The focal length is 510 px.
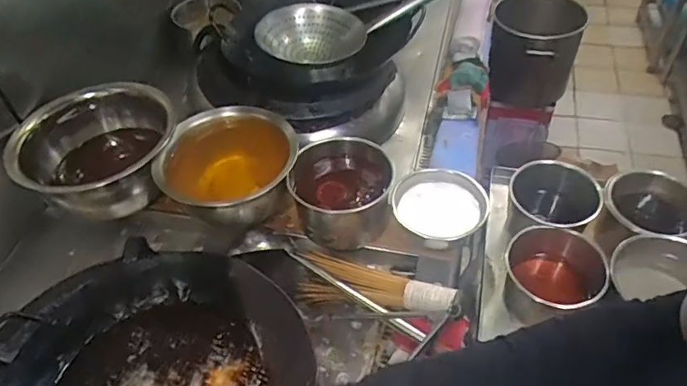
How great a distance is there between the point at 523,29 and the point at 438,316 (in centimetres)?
108.4

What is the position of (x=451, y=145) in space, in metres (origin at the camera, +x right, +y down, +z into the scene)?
(0.249, -0.109, 1.174)

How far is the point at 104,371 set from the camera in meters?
0.764

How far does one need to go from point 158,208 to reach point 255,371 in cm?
44.1

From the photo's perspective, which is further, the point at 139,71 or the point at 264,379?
the point at 139,71

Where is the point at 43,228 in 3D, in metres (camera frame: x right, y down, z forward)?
(-0.677, 0.081, 1.146)

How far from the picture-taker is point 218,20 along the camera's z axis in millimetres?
1232

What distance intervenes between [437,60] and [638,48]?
146.0cm

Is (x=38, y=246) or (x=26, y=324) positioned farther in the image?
(x=38, y=246)

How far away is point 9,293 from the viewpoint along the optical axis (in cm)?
110.2

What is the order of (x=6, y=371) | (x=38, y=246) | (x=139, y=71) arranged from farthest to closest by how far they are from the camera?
(x=139, y=71)
(x=38, y=246)
(x=6, y=371)

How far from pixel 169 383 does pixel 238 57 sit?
2.496 ft

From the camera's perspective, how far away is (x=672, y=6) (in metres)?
1.932

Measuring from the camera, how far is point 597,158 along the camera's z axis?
197.6 cm

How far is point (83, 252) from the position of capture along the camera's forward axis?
3.848 feet

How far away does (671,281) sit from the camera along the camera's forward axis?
85.4cm

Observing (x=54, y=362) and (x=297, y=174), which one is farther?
(x=297, y=174)

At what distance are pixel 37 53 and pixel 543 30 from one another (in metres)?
1.766

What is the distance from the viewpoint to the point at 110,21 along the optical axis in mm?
1803

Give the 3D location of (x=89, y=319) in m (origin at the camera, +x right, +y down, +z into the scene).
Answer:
(-0.400, 0.201, 0.804)

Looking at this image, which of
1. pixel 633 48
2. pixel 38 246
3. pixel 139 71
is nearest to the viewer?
pixel 38 246

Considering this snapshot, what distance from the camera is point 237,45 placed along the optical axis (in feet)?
4.038

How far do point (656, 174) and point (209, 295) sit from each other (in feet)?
2.590
